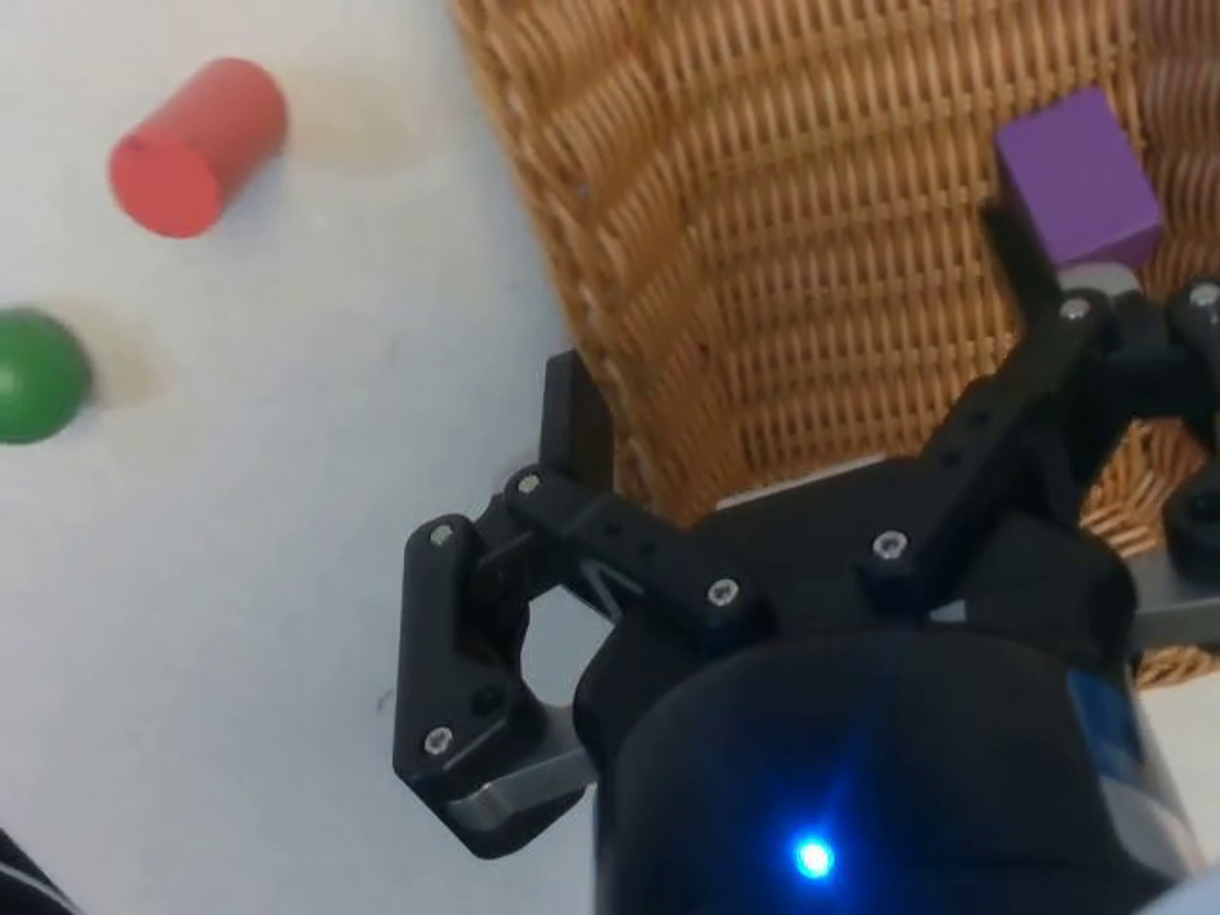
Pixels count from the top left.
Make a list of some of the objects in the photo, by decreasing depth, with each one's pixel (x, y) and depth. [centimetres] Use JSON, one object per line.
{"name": "green ball", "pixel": [44, 370], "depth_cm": 38.4}
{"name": "brown wicker basket", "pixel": [759, 229], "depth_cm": 34.0}
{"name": "red cylinder", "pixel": [178, 172], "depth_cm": 30.1}

